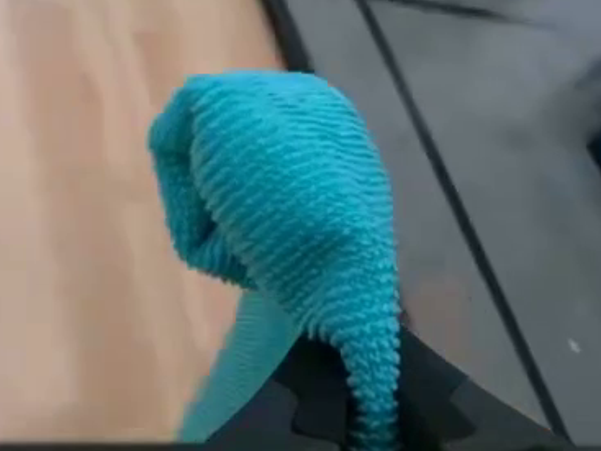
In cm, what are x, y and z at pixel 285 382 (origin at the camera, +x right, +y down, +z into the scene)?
(-0.2, 2.1, 7.1)

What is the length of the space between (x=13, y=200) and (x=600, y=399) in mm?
2145

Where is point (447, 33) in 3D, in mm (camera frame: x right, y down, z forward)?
(681, -886, 2517)

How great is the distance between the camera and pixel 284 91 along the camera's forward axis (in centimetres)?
9.8

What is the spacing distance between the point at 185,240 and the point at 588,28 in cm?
358.0

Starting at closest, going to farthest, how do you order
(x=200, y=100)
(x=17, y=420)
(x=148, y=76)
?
(x=200, y=100)
(x=17, y=420)
(x=148, y=76)

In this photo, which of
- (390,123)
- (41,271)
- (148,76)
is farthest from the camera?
(390,123)

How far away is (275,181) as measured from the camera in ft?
0.289

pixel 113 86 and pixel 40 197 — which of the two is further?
pixel 113 86

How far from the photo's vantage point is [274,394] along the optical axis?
0.068m

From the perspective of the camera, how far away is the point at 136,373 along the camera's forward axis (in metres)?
0.331

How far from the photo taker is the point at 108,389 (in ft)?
1.044

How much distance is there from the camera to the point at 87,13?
0.436 metres

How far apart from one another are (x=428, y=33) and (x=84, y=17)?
2.244 metres

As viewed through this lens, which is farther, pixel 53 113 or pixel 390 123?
pixel 390 123

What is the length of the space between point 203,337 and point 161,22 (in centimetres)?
28.2

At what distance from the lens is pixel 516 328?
1.852 m

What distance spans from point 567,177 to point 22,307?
2616 millimetres

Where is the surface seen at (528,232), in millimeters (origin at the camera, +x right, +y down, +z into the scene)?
(915, 29, 2156)

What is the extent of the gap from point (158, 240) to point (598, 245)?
2474mm

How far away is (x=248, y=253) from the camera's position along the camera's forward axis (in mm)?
91

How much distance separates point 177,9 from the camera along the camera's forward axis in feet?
1.602

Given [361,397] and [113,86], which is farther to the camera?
[113,86]
